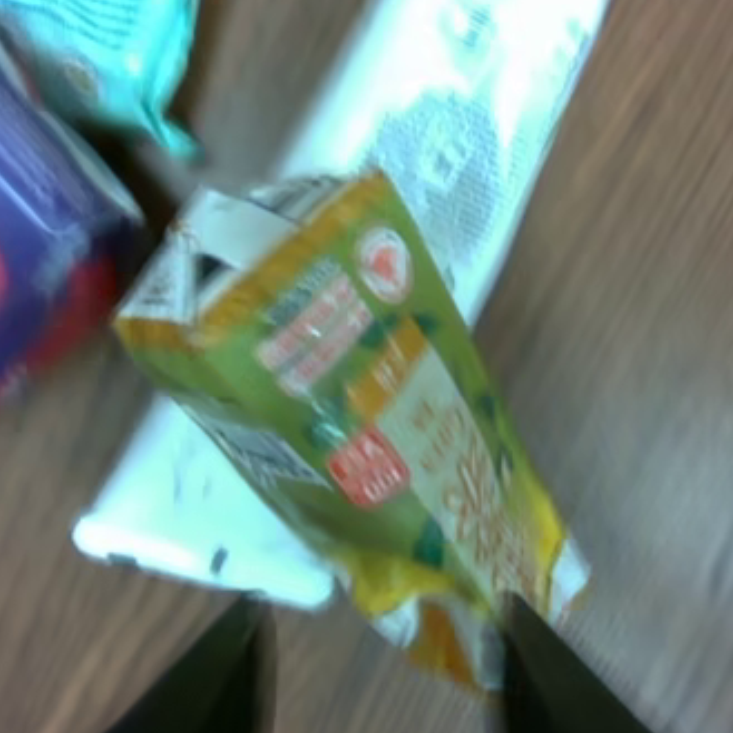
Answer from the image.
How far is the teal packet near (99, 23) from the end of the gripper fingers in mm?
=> 152 mm
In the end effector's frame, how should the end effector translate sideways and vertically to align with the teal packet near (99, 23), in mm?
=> Left by 66 mm, then up by 74 mm
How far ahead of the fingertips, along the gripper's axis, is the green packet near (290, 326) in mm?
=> 51 mm
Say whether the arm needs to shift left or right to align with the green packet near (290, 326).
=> Left
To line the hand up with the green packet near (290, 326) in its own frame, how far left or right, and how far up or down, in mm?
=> Left by 16 mm, then up by 23 mm
